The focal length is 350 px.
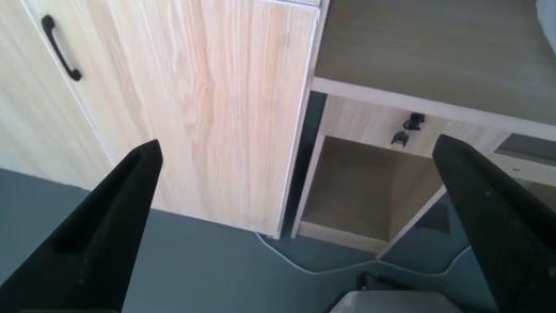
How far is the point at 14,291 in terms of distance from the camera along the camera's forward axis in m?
0.069

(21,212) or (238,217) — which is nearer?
(238,217)

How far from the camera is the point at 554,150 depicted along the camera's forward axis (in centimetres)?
59.9

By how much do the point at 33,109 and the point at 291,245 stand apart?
81.2 cm

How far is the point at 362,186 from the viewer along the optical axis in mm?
1124

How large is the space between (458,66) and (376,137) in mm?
170

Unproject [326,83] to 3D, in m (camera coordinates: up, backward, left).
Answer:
(0.111, -0.548, -0.073)

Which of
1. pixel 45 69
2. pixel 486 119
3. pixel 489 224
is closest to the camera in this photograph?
pixel 489 224

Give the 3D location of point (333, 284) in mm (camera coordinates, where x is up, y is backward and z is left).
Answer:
(-396, -1074, -168)

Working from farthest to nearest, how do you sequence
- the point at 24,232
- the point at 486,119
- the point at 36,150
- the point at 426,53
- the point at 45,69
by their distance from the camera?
the point at 24,232 → the point at 36,150 → the point at 45,69 → the point at 426,53 → the point at 486,119

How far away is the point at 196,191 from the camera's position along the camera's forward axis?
0.934 m

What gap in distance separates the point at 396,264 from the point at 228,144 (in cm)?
71.6

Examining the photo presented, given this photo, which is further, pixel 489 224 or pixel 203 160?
pixel 203 160

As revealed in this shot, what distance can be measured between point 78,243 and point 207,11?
46.6cm

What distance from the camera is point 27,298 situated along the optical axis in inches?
2.66

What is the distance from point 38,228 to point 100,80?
0.756 meters

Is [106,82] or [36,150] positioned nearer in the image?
[106,82]

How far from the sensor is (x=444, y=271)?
111.5cm

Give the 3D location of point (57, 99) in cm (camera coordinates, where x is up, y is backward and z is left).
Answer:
(12.3, -73.9, 48.3)

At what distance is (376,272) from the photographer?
109.5 centimetres

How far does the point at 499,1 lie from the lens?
0.705 meters

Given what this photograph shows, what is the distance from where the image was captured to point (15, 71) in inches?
27.24

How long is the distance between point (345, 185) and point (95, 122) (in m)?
0.736
